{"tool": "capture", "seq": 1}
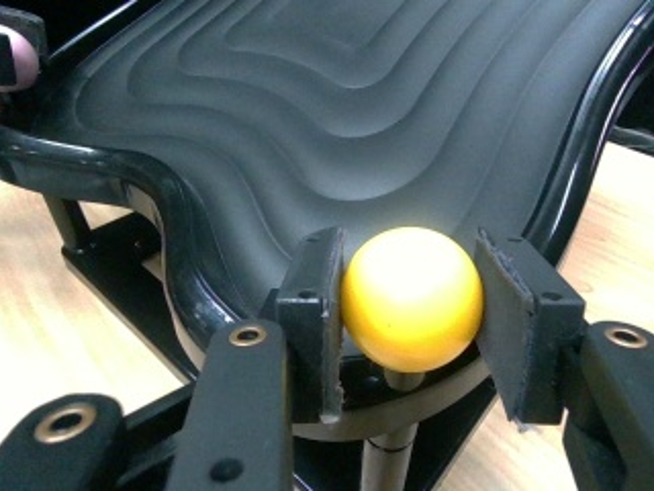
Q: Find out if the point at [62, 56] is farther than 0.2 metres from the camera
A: yes
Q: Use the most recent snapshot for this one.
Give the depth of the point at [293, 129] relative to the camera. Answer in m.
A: 0.194
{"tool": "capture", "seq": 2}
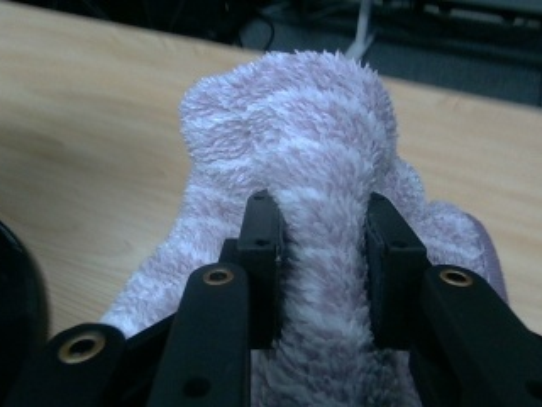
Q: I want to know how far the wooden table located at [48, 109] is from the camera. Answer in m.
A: 0.335
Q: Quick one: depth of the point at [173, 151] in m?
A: 0.292
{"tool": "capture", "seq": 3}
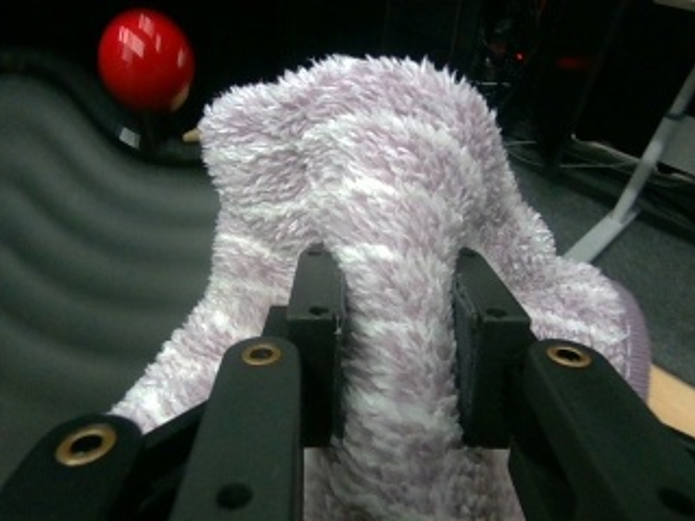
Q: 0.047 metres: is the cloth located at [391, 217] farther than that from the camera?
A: yes
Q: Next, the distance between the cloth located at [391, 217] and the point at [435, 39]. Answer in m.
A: 1.371
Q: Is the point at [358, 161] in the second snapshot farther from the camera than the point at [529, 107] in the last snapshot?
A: no
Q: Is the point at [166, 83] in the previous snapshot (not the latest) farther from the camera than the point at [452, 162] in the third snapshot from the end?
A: yes
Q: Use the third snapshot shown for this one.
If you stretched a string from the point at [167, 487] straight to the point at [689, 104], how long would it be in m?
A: 1.622
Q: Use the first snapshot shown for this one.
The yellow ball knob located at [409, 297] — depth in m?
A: 0.078
